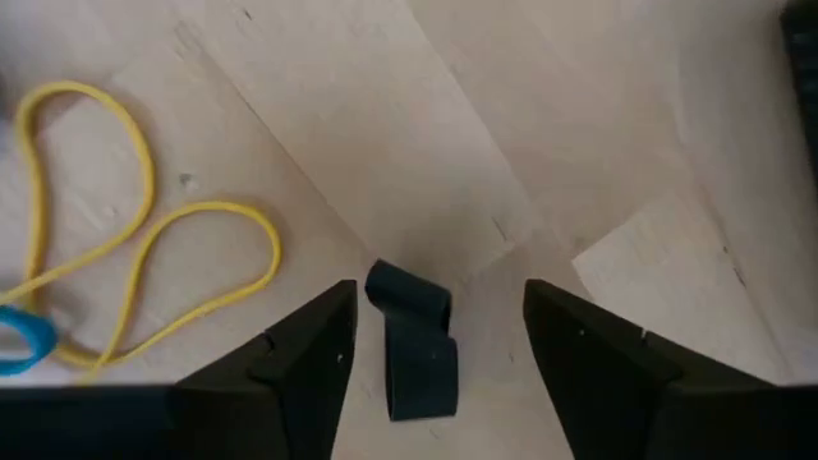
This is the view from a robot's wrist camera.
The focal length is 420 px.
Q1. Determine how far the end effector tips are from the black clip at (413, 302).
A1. Approximately 1.3 cm.

